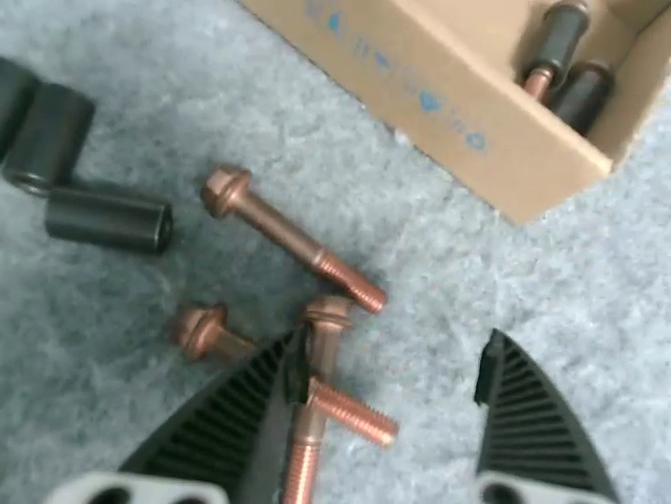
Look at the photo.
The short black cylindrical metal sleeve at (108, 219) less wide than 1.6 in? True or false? true
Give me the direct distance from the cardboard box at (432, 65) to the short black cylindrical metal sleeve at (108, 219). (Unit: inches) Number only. 4.6
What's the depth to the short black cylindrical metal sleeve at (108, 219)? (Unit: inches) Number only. 5.8
